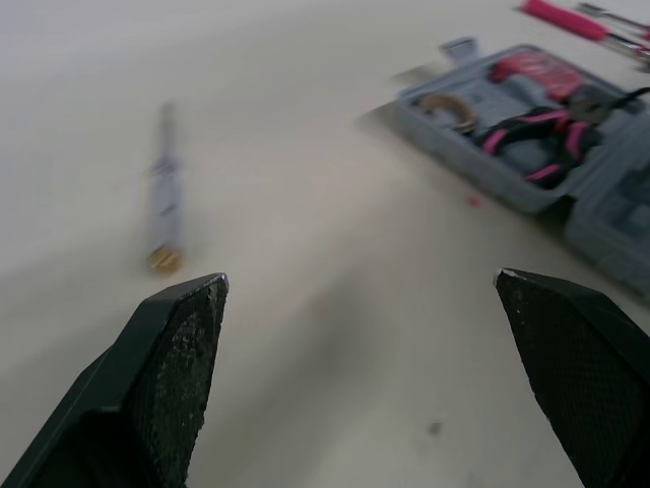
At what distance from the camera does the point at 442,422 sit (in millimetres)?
137

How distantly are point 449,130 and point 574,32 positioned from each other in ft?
1.10

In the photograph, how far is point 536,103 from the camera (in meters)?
0.29

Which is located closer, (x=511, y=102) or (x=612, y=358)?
(x=612, y=358)

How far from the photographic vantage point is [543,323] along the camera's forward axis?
0.08 m

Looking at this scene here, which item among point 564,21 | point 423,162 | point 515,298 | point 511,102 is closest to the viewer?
point 515,298

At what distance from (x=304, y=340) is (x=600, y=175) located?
20.2cm

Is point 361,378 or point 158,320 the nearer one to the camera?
point 158,320

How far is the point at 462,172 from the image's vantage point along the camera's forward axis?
0.23 metres

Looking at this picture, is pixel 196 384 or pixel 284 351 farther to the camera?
pixel 284 351

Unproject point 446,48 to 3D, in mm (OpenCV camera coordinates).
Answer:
(85, -150, 303)

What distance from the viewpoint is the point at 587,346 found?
0.228 feet

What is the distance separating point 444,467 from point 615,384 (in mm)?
82

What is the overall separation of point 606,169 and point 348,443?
222mm

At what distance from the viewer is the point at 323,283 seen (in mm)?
163

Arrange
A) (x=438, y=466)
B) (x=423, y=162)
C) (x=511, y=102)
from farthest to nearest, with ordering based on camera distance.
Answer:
(x=511, y=102) → (x=423, y=162) → (x=438, y=466)

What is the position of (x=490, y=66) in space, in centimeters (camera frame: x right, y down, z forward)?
(12.1, -14.0, 31.0)

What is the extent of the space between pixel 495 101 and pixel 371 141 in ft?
0.36

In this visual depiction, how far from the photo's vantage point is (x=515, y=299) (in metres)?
0.10

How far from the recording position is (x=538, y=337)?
8.5 centimetres

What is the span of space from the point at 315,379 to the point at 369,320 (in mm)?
33

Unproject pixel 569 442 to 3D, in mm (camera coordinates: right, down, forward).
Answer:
(43, 35, 74)

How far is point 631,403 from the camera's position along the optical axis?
0.06 metres
